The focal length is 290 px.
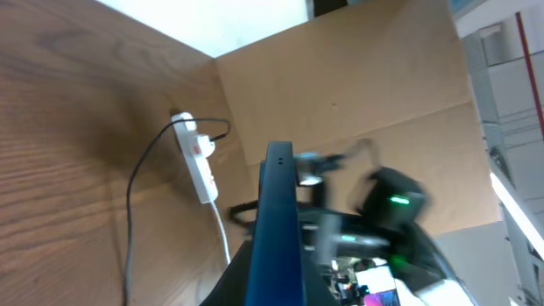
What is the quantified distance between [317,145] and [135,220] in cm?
68.2

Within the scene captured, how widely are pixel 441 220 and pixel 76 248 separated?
1.015 m

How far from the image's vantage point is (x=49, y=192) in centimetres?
31.5

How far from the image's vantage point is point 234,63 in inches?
39.83

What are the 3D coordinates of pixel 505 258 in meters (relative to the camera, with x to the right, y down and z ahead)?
(2.716, 1.221, 3.227)

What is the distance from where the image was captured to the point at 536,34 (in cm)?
237.9

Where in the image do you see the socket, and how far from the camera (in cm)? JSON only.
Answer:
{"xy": [199, 159], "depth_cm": 63.5}

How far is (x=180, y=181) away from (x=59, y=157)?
25.5 centimetres

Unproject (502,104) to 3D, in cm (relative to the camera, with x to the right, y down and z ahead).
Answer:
(218.3, -45.7, 264.2)

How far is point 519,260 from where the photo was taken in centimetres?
312.0

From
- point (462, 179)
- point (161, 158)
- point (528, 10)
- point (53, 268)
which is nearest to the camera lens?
point (53, 268)

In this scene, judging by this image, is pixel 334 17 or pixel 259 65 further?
pixel 259 65

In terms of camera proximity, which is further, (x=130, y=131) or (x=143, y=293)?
(x=130, y=131)

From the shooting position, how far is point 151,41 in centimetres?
62.7

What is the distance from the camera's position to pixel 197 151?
599 millimetres

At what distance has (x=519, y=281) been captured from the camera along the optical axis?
3.233 meters

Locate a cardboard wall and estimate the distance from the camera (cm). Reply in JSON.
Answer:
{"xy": [361, 75], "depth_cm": 92.4}

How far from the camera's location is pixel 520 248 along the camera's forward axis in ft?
9.985

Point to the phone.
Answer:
[278,215]

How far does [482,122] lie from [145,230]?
140.94 inches
